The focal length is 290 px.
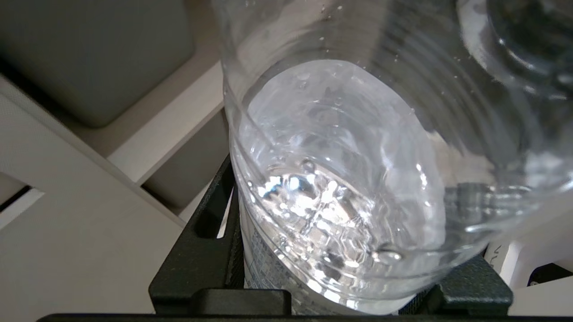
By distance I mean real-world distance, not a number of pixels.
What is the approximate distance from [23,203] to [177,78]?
1.002 feet

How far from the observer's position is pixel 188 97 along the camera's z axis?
0.537 meters

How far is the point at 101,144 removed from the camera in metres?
0.448

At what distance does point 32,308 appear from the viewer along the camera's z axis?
1.122 feet

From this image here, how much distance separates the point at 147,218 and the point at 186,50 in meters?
0.286

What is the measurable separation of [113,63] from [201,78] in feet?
0.597

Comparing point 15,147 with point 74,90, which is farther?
point 74,90

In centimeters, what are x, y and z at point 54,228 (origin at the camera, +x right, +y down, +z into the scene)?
(-25.3, 7.0, 31.5)

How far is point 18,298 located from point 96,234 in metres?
0.093

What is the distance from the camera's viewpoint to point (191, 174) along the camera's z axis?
2.166 ft

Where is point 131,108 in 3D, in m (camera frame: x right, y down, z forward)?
(-0.246, -0.090, 0.460)

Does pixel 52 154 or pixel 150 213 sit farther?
pixel 150 213

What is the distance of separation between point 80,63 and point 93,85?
3.5 cm

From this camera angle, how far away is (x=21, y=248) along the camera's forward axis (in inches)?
11.65

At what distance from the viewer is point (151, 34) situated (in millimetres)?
423

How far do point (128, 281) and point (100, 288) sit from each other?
51 millimetres

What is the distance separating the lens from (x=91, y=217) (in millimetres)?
351

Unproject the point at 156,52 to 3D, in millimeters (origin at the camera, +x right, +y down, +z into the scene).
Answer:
(-200, -172, 443)

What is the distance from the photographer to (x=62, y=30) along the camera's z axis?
0.326m

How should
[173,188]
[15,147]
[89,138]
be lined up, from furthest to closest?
1. [173,188]
2. [89,138]
3. [15,147]

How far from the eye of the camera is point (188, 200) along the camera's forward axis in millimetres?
704

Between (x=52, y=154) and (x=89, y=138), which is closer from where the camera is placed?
(x=52, y=154)

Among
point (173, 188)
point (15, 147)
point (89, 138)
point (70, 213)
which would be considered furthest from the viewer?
point (173, 188)
